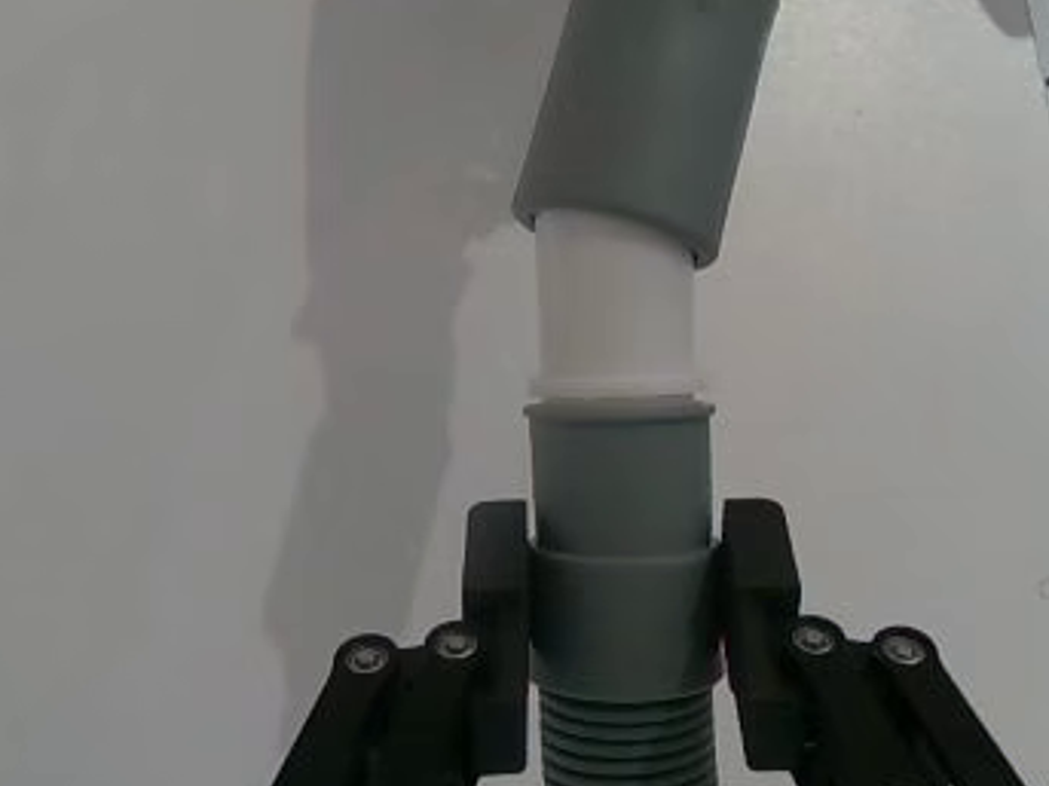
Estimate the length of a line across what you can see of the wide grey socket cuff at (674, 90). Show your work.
Real size ≈ 2.8 cm
Edges: (553, 62), (750, 109)
Apparent size = √((750 - 553)² + (109 - 62)²) = 203 px
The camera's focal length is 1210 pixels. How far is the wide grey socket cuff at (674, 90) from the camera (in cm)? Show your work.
Distance = focal length × real size / apparent size = 1210 × 2.8 / 203 = 16.7 cm
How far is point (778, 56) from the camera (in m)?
0.28
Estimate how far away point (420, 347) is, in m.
0.26
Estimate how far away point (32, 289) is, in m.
0.24
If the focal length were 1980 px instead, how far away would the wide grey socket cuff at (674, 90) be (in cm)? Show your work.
Distance = focal length × real size / apparent size = 1980 × 2.8 / 203 = 27.3 cm
